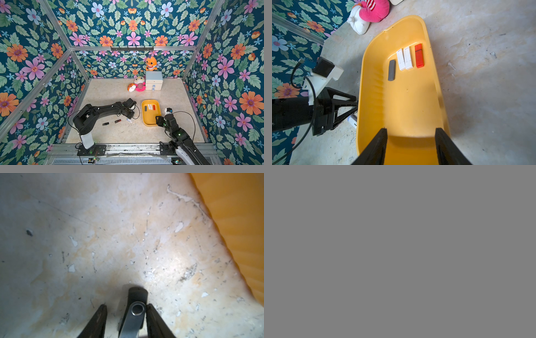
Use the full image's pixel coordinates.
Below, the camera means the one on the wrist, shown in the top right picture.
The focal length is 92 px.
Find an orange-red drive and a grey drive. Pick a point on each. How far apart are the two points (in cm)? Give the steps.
Orange-red drive: pixel (419, 56), depth ≈ 20.9 cm
Grey drive: pixel (391, 69), depth ≈ 24.4 cm
Difference across the image ≈ 7.3 cm
Depth difference = 24.4 − 20.9 = 3.5 cm
Distance = √(difference across the image² + depth difference²) = √(7.3² + 3.5²) = 8.1 cm
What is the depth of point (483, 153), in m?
0.127
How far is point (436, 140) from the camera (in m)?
0.091
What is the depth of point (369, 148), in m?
0.065
